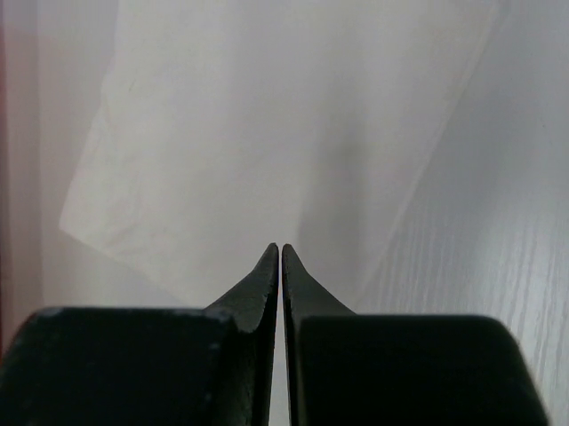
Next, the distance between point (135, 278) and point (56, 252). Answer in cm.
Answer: 7.3 centimeters.
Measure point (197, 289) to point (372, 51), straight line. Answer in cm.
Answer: 16.0 centimeters.
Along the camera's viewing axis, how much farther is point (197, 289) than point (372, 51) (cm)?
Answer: 4.0 centimeters.
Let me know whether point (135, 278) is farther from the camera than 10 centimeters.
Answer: Yep.
